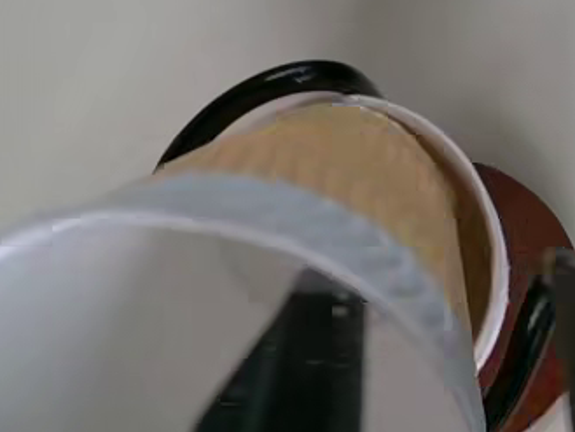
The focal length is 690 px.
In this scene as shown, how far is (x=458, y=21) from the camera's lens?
248 mm

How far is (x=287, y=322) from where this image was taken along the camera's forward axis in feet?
0.253

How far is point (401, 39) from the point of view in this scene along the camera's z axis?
0.254 m

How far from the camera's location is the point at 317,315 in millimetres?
77

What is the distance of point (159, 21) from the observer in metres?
0.288

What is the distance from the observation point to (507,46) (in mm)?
241

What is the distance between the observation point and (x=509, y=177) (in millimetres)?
229

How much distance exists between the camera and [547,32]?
0.777 ft

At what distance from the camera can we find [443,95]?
0.805 feet
